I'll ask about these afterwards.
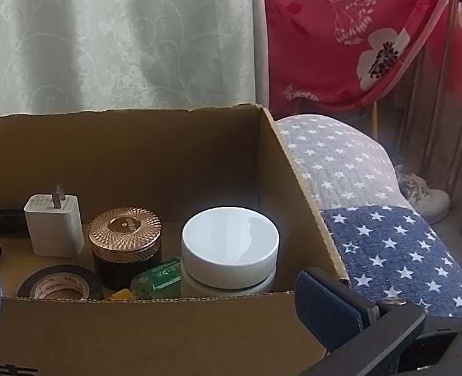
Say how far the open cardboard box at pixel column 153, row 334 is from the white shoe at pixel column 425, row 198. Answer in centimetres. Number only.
114.6

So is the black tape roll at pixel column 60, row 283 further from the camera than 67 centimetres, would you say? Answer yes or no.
no

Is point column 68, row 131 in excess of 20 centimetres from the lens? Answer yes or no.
yes

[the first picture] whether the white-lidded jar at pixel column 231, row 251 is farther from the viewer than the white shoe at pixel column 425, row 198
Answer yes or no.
no

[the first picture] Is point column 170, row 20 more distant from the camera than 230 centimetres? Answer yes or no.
no

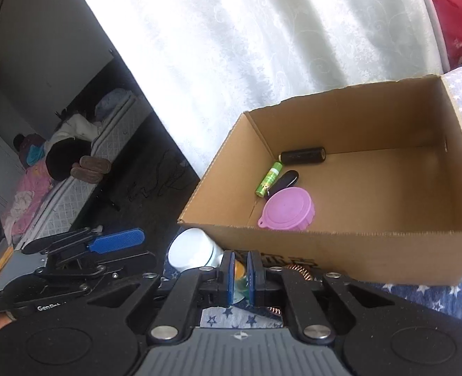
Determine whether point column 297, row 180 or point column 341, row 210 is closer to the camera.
point column 341, row 210

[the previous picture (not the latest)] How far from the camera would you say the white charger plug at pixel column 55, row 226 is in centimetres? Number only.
35.0

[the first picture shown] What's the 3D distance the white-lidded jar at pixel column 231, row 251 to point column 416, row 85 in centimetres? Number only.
132.8

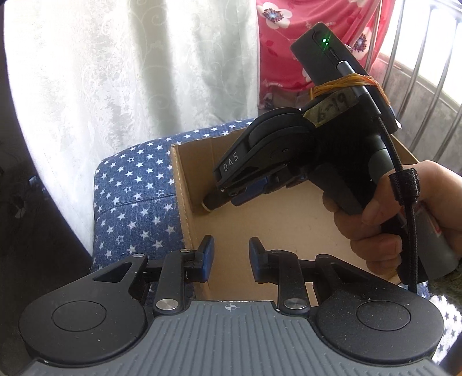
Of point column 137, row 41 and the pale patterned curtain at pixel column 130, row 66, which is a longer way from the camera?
point column 137, row 41

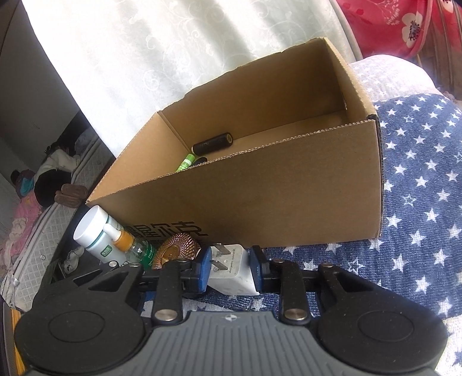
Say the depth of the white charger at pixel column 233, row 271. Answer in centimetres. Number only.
13.1

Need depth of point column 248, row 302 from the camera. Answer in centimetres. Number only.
16.8

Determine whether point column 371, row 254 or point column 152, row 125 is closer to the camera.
point column 371, row 254

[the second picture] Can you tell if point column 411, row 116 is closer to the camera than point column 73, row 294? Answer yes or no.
no

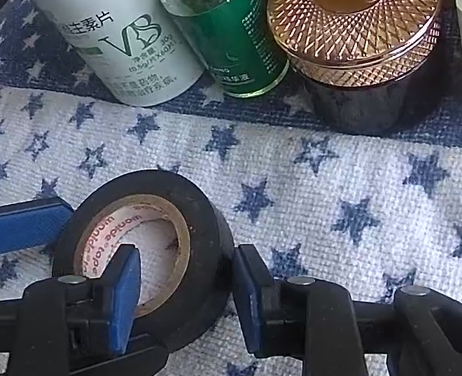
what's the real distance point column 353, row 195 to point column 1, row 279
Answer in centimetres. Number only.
14.6

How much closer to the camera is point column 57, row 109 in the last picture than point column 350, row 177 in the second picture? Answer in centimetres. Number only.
10.6

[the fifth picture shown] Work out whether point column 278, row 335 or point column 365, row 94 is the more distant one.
point column 365, row 94

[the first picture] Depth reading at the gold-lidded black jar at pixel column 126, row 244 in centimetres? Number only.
32.4

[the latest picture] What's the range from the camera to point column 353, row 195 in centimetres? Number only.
16.0

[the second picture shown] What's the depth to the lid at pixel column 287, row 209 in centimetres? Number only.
34.0

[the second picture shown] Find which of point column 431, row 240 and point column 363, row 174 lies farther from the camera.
point column 363, row 174

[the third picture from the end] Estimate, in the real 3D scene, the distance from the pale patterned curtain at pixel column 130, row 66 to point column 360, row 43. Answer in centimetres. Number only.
120.3

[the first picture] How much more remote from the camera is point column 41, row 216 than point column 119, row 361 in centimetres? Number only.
13.4

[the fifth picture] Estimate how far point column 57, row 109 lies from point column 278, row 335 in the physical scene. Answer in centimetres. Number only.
17.8

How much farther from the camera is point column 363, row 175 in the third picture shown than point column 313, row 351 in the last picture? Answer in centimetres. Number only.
4.1

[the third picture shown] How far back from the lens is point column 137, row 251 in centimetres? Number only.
25.5

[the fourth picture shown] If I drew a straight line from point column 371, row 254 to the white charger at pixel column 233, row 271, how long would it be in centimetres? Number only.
10.9

